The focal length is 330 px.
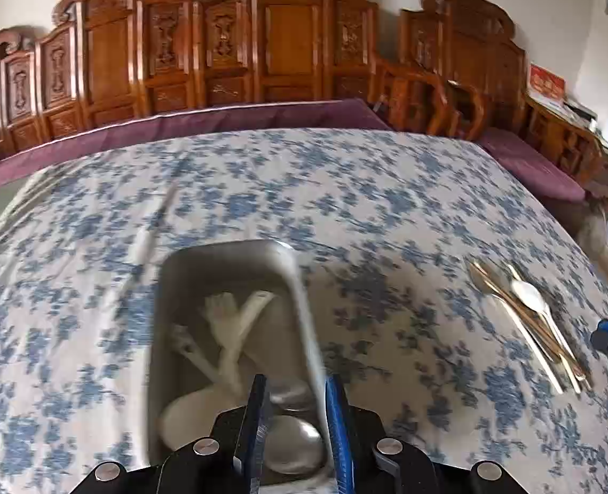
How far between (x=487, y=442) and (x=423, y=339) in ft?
0.384

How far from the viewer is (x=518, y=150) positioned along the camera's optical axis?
3.466 ft

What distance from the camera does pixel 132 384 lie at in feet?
0.774

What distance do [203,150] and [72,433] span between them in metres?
0.504

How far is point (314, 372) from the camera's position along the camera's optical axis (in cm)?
24.9

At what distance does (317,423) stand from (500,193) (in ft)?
1.803

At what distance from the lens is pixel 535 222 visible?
0.487 metres

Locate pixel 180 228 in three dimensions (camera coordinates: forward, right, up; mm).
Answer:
(396, -156, 27)

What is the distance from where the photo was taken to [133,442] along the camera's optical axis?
197 millimetres

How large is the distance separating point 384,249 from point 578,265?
0.368 m

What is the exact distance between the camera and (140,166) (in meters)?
0.530

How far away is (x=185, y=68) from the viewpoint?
3.507 ft

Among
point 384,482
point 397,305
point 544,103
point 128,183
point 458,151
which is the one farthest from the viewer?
point 544,103

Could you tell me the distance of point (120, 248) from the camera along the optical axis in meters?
0.365

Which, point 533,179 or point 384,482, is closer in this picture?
point 384,482

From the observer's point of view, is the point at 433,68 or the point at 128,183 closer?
the point at 128,183

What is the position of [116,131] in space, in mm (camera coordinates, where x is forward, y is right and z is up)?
(993, -658, 442)

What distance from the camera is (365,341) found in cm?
28.6

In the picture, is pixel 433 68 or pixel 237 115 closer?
pixel 237 115

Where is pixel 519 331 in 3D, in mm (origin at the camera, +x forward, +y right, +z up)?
(303, 243, -85)

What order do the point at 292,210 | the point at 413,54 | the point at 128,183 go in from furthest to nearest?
the point at 413,54 > the point at 128,183 > the point at 292,210

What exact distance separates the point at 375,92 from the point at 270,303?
3.734 ft

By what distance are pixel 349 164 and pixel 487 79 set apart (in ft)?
4.028
